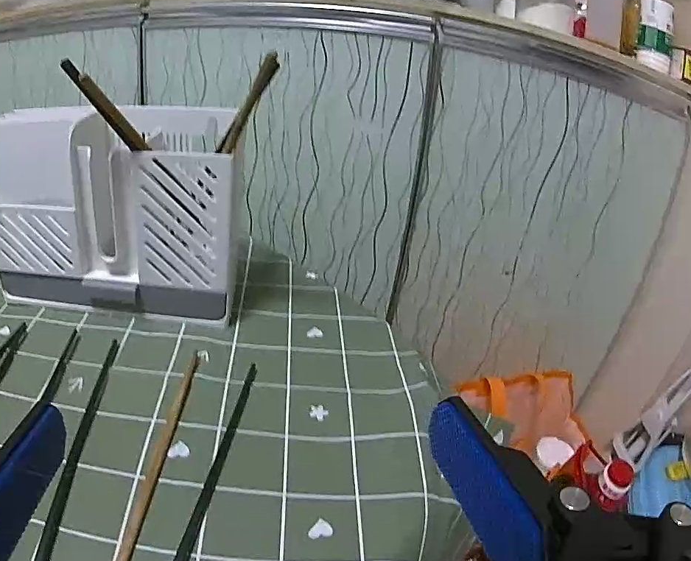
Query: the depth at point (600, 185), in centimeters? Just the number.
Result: 60.3
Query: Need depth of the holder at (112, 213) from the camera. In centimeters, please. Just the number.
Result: 33.2
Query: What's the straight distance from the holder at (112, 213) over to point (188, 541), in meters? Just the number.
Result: 0.260
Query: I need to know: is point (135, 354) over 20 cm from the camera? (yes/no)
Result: yes
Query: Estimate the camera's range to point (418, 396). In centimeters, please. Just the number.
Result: 35.4
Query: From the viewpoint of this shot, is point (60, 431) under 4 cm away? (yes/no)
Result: no
